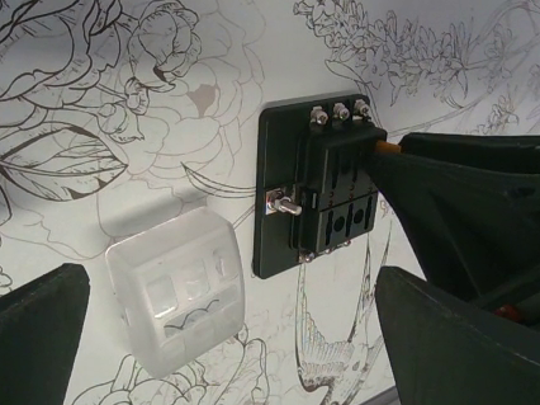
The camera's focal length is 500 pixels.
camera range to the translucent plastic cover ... 18.7 centimetres.
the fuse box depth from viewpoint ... 22.6 centimetres.
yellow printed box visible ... False.
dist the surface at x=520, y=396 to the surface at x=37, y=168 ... 14.7 centimetres.
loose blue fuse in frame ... False.
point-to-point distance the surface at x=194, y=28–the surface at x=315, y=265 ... 15.1 centimetres.
